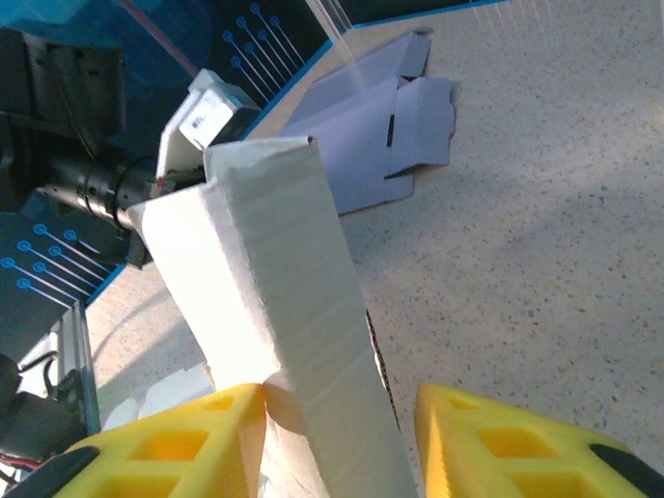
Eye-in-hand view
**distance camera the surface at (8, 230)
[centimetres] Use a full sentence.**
Seen from the camera, the surface at (8, 230) lies at a depth of 65.0 centimetres.

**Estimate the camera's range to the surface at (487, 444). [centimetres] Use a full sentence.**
From the lens, the surface at (487, 444) is about 7.1 centimetres away.

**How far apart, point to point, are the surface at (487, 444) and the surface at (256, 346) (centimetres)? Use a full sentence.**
The Euclidean distance from the surface at (487, 444) to the surface at (256, 346) measures 4.8 centimetres.

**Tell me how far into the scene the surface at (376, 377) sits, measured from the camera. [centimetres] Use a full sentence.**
Measured from the camera, the surface at (376, 377) is 10.1 centimetres away.

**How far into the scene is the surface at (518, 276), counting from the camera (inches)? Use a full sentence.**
The camera sees the surface at (518, 276) at a depth of 10.9 inches.

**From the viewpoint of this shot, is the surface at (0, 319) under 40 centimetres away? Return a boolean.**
false

